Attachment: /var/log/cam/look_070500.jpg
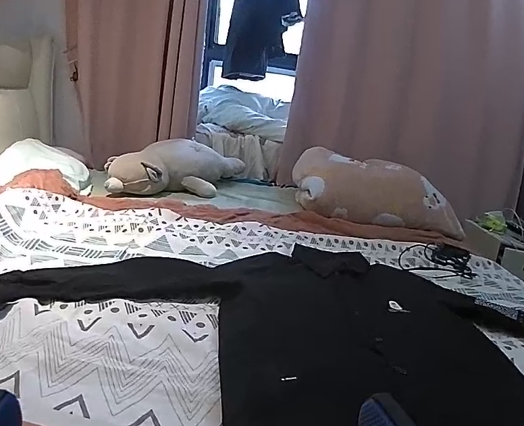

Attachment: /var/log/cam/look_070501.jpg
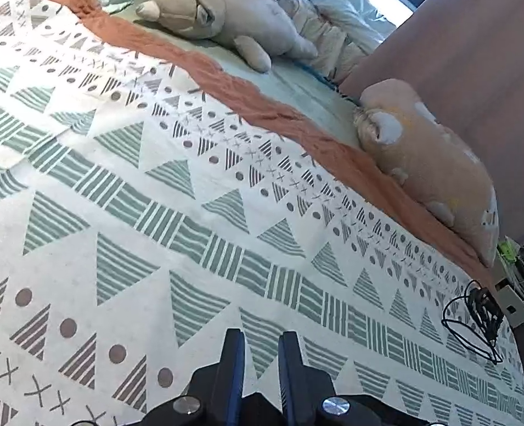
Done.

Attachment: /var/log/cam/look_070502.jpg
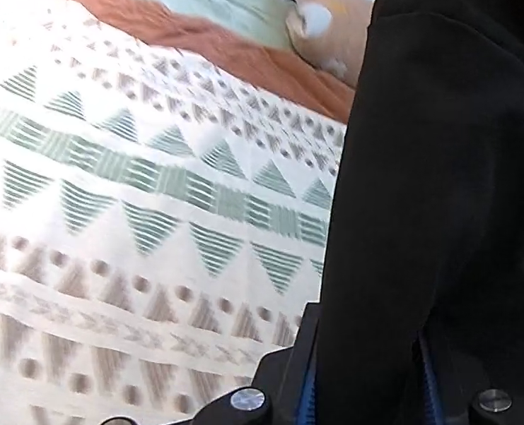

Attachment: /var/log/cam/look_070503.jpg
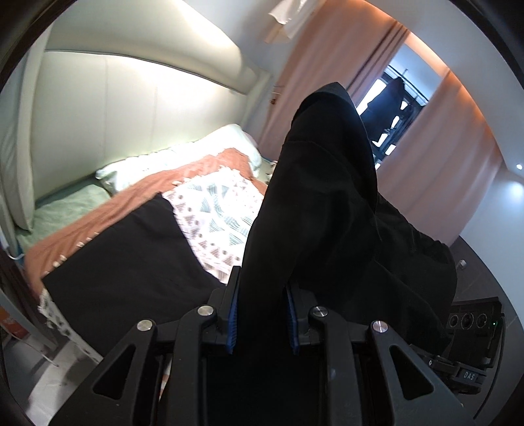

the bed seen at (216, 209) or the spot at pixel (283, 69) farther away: The spot at pixel (283, 69).
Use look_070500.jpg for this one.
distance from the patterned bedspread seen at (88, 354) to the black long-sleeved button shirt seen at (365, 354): 0.40 meters.
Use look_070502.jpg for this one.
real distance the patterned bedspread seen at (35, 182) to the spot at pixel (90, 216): 0.08 meters.
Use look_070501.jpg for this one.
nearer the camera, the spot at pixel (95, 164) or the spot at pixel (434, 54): The spot at pixel (95, 164).
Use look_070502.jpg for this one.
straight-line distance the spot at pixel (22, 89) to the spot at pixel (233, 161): 0.33 meters.
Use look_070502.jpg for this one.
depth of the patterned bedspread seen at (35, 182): 0.44 meters.
